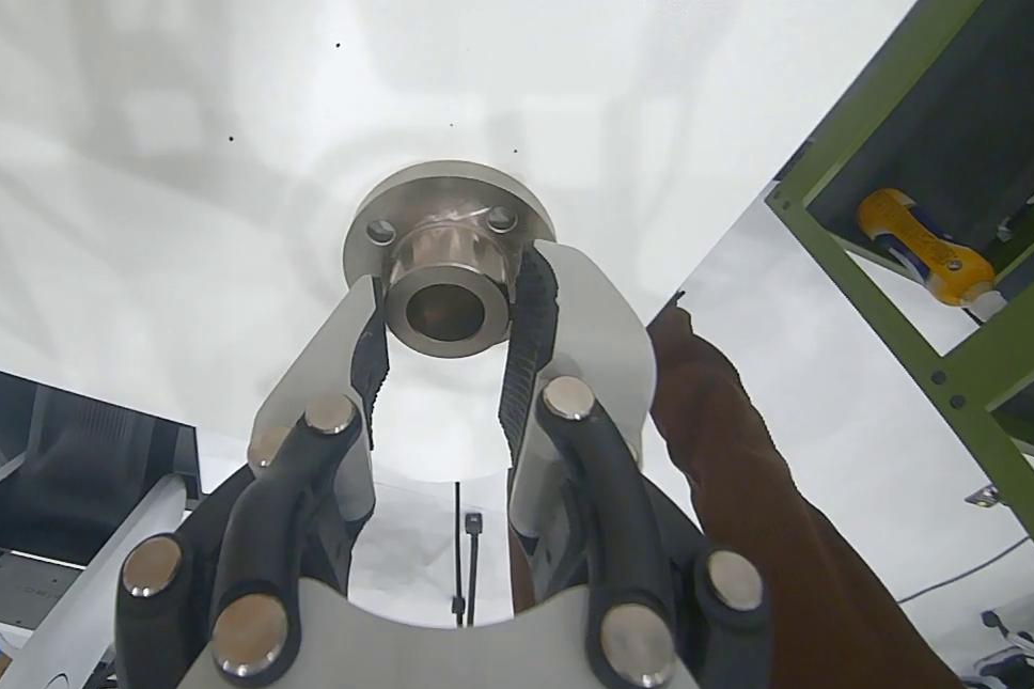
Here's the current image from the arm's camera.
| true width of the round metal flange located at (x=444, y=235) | 4.3 cm |
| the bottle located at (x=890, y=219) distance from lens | 58.9 cm |
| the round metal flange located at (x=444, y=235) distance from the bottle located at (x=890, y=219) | 71.7 cm |
